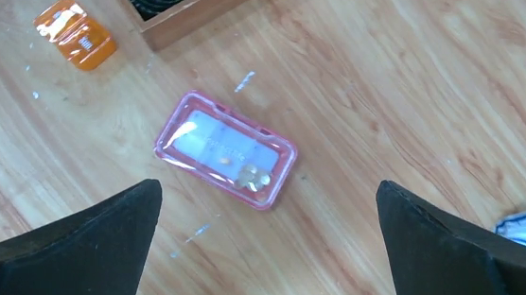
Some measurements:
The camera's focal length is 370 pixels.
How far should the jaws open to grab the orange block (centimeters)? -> Roughly 4.0 cm.
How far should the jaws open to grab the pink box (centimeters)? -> Roughly 6.3 cm.
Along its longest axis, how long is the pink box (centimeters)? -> Roughly 11.8 cm.
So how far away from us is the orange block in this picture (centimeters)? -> Roughly 31.5 cm.
